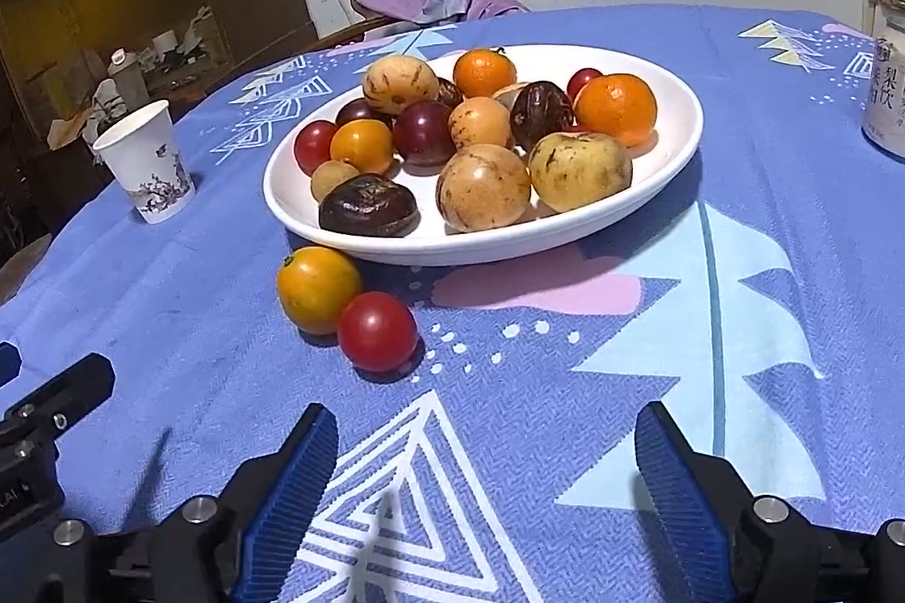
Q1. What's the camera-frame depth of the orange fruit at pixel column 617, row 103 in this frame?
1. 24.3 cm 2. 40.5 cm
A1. 1

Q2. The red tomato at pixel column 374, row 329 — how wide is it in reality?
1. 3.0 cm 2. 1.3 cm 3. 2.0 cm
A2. 1

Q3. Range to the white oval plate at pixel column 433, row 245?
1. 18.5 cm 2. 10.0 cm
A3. 1

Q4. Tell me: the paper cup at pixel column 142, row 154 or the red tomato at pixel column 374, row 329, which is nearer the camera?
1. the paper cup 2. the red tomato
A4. 2

